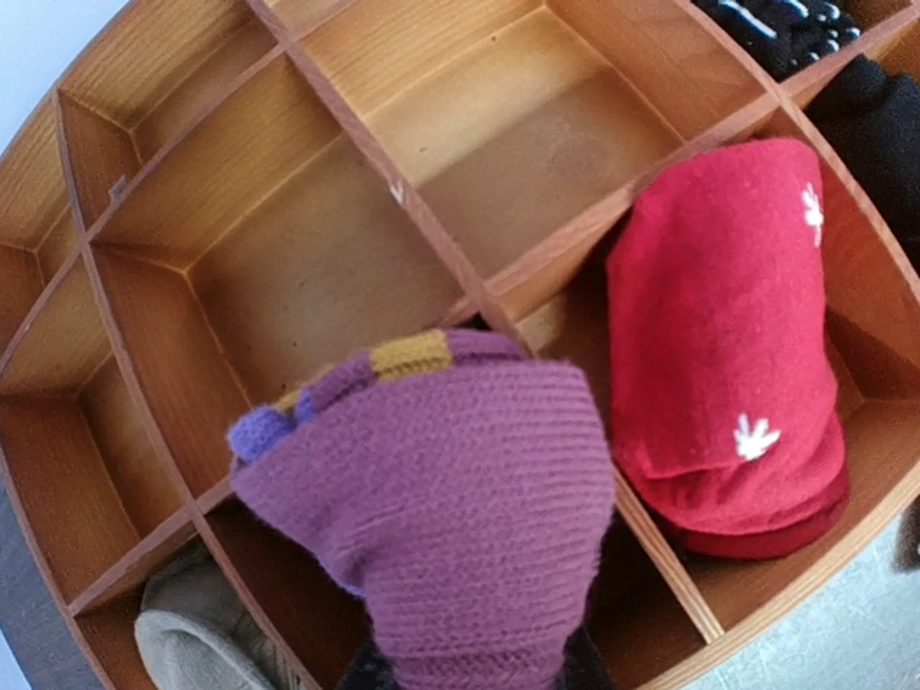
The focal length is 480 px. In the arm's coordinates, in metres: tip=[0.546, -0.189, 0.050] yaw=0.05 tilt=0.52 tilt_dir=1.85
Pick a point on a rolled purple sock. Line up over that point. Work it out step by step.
Rolled purple sock: pixel (446, 503)
Where the gripper would land: (496, 548)
Offset right in the picture ≈ 0.002 m
Offset up in the picture ≈ 0.031 m
Picture right, in the arm's axes = (cos(yaw), sin(yaw)) = (cos(0.05), sin(0.05)) = (0.999, 0.050)
Picture up, in the arm's axes = (-sin(yaw), cos(yaw)) = (-0.050, 0.999)
Move = offset right · picture right + offset up · picture up = 0.002 · (0.999, 0.050) + 0.031 · (-0.050, 0.999) = (0.000, 0.031) m
New position = tip + move = (0.546, -0.189) + (0.000, 0.031) = (0.546, -0.158) m
Length of the move = √(0.000² + 0.031²) = 0.031 m
Lined up already (within 0.02 m)? 0.031 ≥ 0.02, so no
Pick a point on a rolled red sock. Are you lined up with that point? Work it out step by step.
Rolled red sock: pixel (726, 388)
Where the gripper would land: (496, 548)
Offset right in the picture ≈ 0.047 m
Offset up in the picture ≈ 0.045 m
Picture right, in the arm's axes = (cos(yaw), sin(yaw)) = (cos(0.05), sin(0.05)) = (0.999, 0.050)
Picture up, in the arm's axes = (-sin(yaw), cos(yaw)) = (-0.050, 0.999)
Move = offset right · picture right + offset up · picture up = 0.047 · (0.999, 0.050) + 0.045 · (-0.050, 0.999) = (0.045, 0.047) m
New position = tip + move = (0.546, -0.189) + (0.045, 0.047) = (0.591, -0.142) m
Length of the move = √(0.045² + 0.047²) = 0.065 m
Lined up (within 0.02 m)? 0.065 ≥ 0.02, so no
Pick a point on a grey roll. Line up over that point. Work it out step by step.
Grey roll: pixel (196, 633)
Where the gripper would land: (496, 548)
Offset right in the picture ≈ -0.071 m
Offset up in the picture ≈ -0.017 m
Picture right, in the arm's axes = (cos(yaw), sin(yaw)) = (cos(0.05), sin(0.05)) = (0.999, 0.050)
Picture up, in the arm's axes = (-sin(yaw), cos(yaw)) = (-0.050, 0.999)
Move = offset right · picture right + offset up · picture up = -0.071 · (0.999, 0.050) + (-0.017) · (-0.050, 0.999) = (-0.070, -0.021) m
New position = tip + move = (0.546, -0.189) + (-0.070, -0.021) = (0.476, -0.210) m
Length of the move = √((-0.070)² + (-0.021)²) = 0.073 m
Lined up already (within 0.02 m)? 0.073 ≥ 0.02, so no
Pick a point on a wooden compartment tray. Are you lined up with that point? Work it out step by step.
Wooden compartment tray: pixel (360, 144)
Where the gripper would land: (496, 548)
Offset right in the picture ≈ -0.024 m
Offset up in the picture ≈ 0.097 m
Picture right, in the arm's axes = (cos(yaw), sin(yaw)) = (cos(0.05), sin(0.05)) = (0.999, 0.050)
Picture up, in the arm's axes = (-sin(yaw), cos(yaw)) = (-0.050, 0.999)
Move = offset right · picture right + offset up · picture up = -0.024 · (0.999, 0.050) + 0.097 · (-0.050, 0.999) = (-0.029, 0.096) m
New position = tip + move = (0.546, -0.189) + (-0.029, 0.096) = (0.517, -0.093) m
Length of the move = √((-0.029)² + 0.096²) = 0.100 m
Lined up (within 0.02 m)? 0.100 ≥ 0.02, so no
